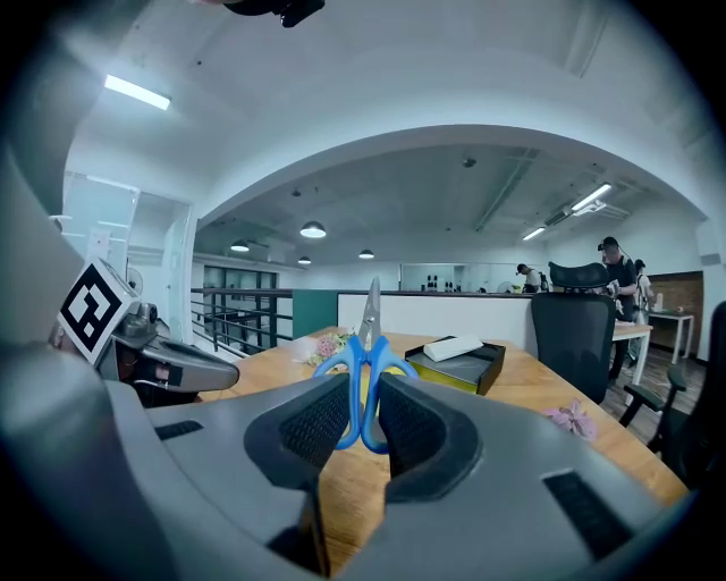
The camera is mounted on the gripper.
Note to self: check how much farther the spot at pixel (427, 144) is from the camera than the spot at pixel (415, 417). Use centimeters.
98.3
What's the camera's distance to the spot at pixel (428, 430)? Use centimeters.
6.1
What is the distance between the camera and the spot at pixel (446, 327)? Use centimeters.
82.4
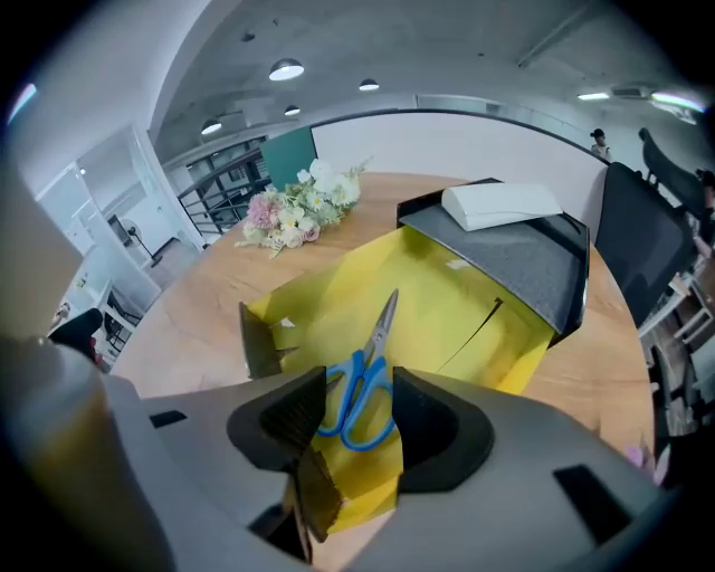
Note to self: check how much farther the spot at pixel (288, 317) is from the camera than the spot at pixel (346, 427). Use centimeters.
8.0
What's the camera's distance to the spot at pixel (365, 439)? Use centimeters.
10.4
What is the distance between the camera and the spot at pixel (350, 418)? Use centimeters.
11.1
